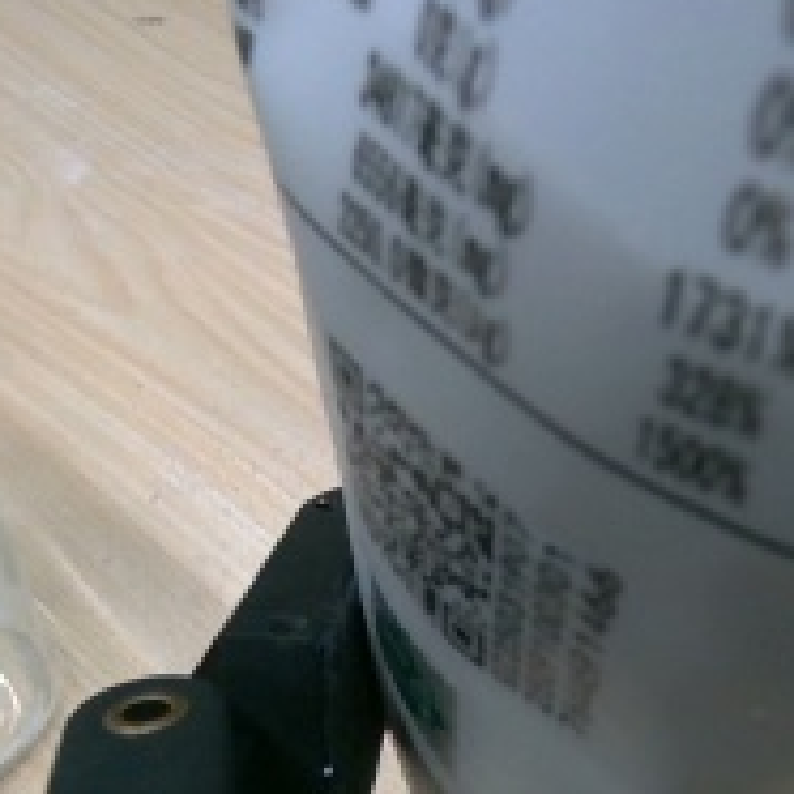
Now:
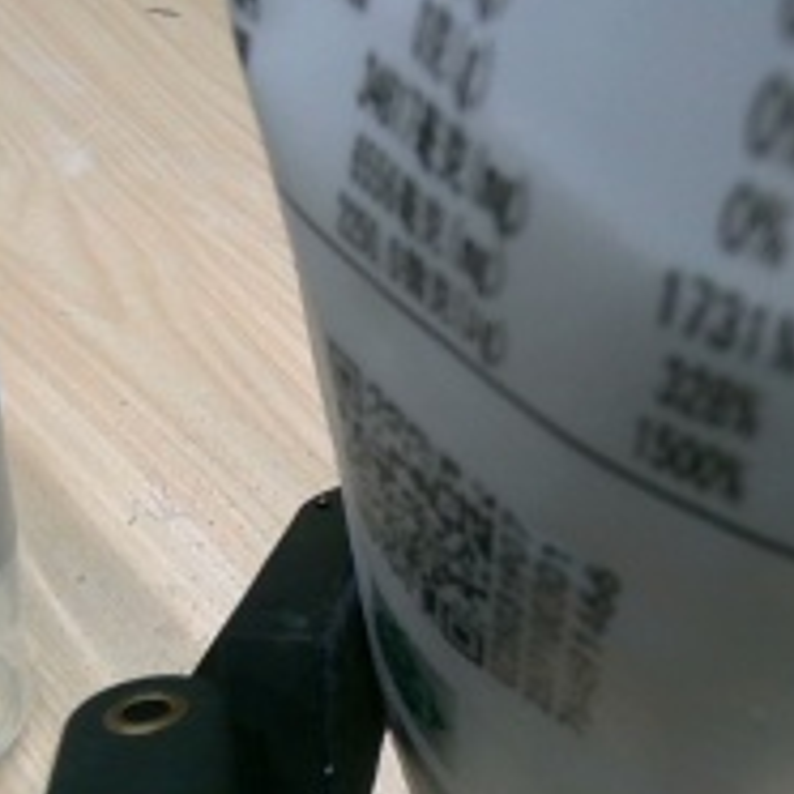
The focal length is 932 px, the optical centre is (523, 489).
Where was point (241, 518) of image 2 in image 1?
[267, 481]
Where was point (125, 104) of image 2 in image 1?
[119, 110]
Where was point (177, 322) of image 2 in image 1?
[185, 303]
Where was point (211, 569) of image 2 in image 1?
[240, 534]
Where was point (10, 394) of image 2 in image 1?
[23, 393]
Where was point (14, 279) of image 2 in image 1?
[22, 287]
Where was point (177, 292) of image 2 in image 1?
[183, 275]
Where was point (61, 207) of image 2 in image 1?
[63, 213]
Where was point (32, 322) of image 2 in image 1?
[41, 323]
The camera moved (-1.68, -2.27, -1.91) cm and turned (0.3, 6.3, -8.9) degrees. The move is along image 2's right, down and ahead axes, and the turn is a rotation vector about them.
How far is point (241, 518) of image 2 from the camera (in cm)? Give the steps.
In image 1: (267, 481)
Lens distortion: small
Corrected for the turn = (267, 481) rotated by (-0.3, -6.3, 8.9) degrees = (158, 437)
Parallax in x = 158 - 241 = -83 px
Pixels from centre = 158 - 523 = -365 px
Depth = (focal length × move right - pixels from centre × move ahead) / parallax = (932 × (-1.68) - (-365) × (-1.91)) / (-83) = (-1565.76 - 697.15) / (-83) = -2262.91 / (-83) = 27.3 cm
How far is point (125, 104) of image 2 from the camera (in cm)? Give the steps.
In image 1: (119, 110)
Lens distortion: small
Corrected for the turn = (119, 110) rotated by (-0.3, -6.3, 8.9) degrees = (60, 27)
Parallax in y = 27 - 104 = -77 px
Pixels from centre = 27 - 489 = -462 px
Depth = (focal length × move down - pixels from centre × move ahead) / parallax = (932 × (-2.27) - (-462) × (-1.91)) / (-77) = (-2115.64 - 882.42) / (-77) = -2998.06 / (-77) = 38.9 cm
